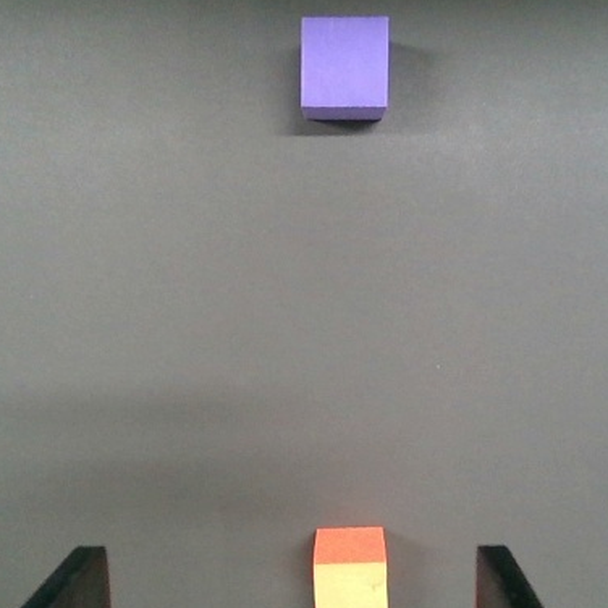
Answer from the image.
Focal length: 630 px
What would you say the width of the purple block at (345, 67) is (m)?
0.062 m
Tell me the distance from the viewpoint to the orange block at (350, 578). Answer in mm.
511 mm
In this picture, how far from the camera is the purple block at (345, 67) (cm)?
43.2 cm
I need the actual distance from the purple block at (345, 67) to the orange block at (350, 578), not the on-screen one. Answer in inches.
15.4 in
